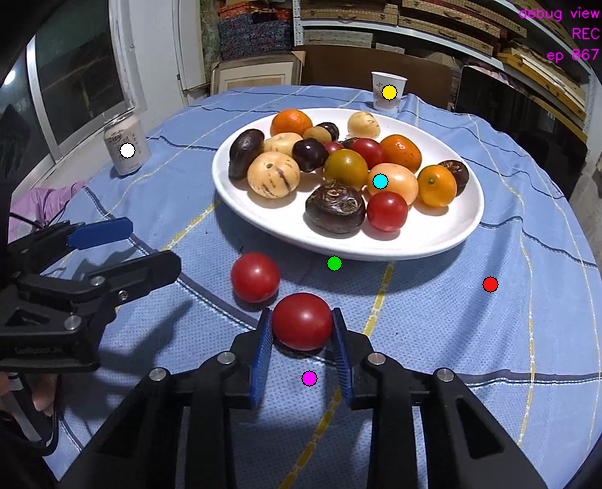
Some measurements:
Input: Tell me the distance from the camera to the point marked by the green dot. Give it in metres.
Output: 0.158 meters
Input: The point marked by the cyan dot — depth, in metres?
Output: 0.169 meters
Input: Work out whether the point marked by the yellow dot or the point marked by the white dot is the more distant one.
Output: The point marked by the yellow dot
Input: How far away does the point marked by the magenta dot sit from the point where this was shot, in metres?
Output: 0.111 meters
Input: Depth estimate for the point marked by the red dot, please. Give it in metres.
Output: 0.133 meters
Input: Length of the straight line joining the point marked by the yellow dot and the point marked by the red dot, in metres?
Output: 0.402 meters
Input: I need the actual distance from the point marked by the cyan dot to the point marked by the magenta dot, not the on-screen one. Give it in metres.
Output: 0.149 meters
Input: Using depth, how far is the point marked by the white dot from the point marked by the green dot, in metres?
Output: 0.327 meters
